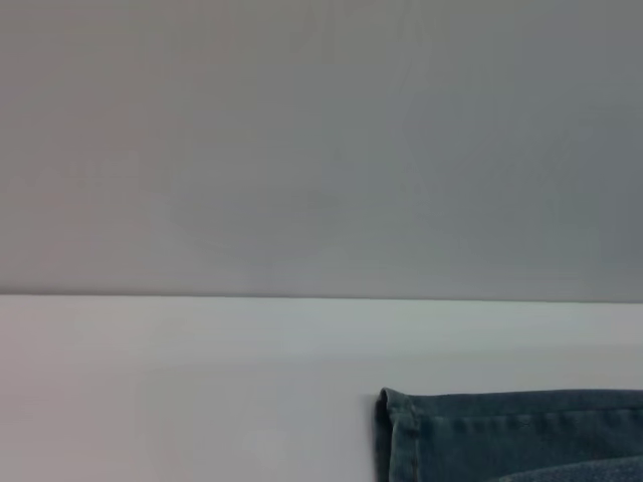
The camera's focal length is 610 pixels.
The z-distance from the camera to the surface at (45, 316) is 398 millimetres.
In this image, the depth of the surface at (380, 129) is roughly 347 millimetres.
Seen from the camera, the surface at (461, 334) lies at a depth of 440 millimetres.
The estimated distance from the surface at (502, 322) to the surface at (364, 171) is 174 millimetres.
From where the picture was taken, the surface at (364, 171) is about 368 millimetres away.
